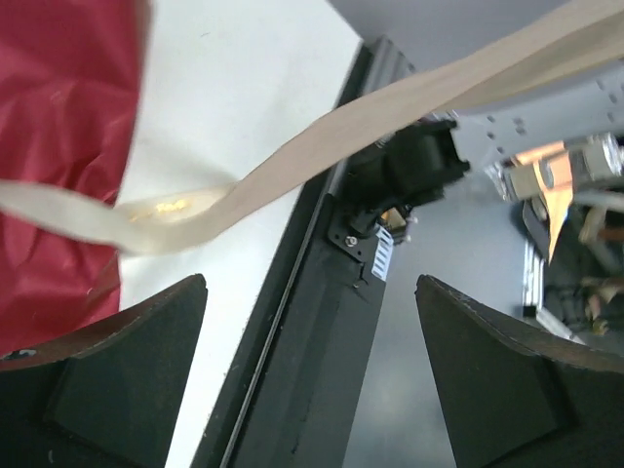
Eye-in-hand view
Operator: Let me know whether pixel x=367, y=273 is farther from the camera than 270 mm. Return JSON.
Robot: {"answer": true}
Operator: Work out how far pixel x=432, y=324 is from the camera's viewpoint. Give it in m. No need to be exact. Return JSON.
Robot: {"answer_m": 0.13}
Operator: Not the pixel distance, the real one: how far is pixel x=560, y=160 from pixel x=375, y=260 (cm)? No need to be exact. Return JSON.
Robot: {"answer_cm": 48}
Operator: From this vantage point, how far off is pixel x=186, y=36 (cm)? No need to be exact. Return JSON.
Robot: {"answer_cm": 40}
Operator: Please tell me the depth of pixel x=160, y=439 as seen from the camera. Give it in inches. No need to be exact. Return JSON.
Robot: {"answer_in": 4}
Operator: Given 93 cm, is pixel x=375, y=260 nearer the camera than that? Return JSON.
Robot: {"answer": true}
